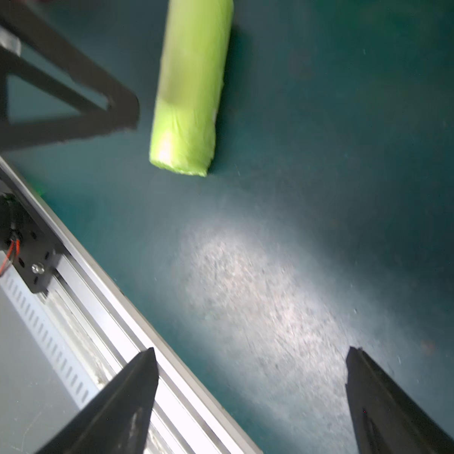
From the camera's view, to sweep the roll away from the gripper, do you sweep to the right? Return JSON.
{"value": "no"}

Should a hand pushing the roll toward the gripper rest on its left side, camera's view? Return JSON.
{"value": "yes"}

